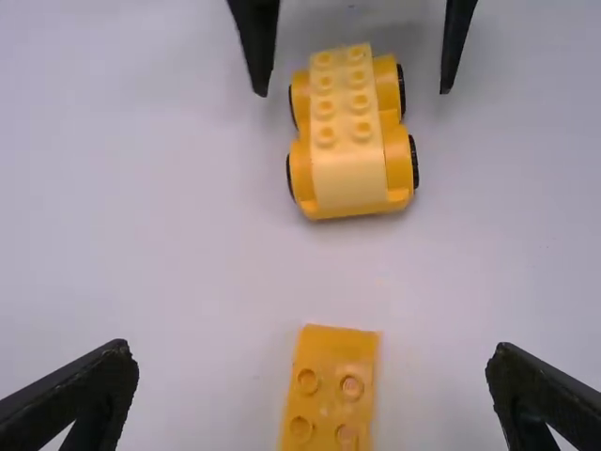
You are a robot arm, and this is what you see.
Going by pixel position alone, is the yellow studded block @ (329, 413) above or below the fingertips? below
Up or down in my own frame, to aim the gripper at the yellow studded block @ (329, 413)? down
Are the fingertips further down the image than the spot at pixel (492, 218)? yes
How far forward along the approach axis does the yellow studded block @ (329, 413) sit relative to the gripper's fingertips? 0.018 m
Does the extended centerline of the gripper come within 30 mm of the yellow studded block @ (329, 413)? no
